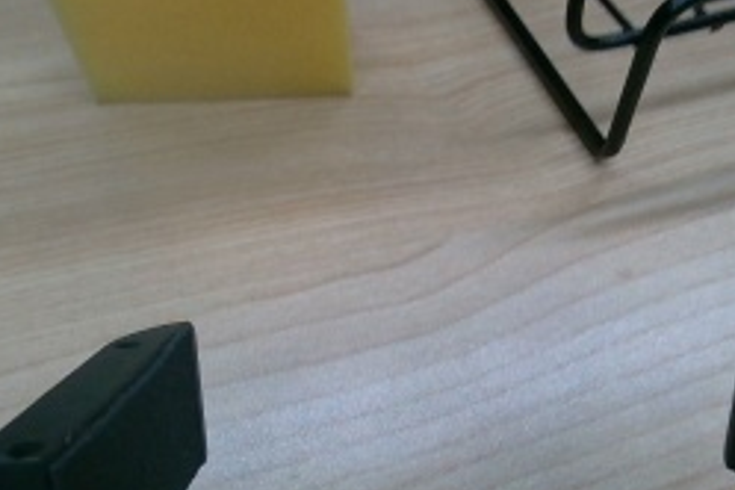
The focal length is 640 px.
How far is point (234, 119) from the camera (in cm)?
16.6
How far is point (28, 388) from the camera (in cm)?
12.5
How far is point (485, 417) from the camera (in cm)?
12.4
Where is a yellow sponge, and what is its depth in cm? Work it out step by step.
Location: (184, 30)
Endpoints: (66, 32), (346, 32)
Apparent size = 346 - 66 = 280 px
Real size ≈ 6.7 cm
Depth = focal length · real size / apparent size = 640 · 6.7 / 280 = 15.3 cm
